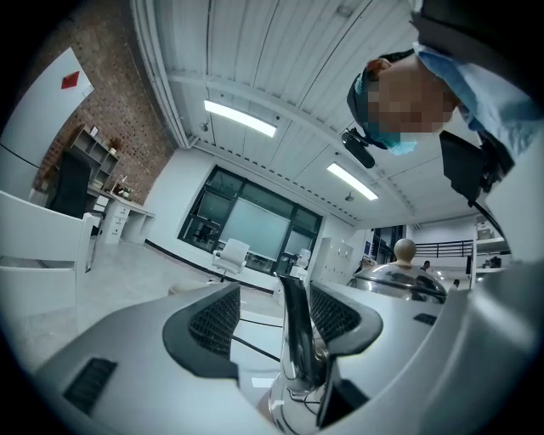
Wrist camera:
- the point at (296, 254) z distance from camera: 352 cm
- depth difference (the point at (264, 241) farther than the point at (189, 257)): 80 cm
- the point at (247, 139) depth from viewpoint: 239 cm
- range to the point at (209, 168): 289 cm
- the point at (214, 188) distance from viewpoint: 314 cm
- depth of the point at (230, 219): 316 cm
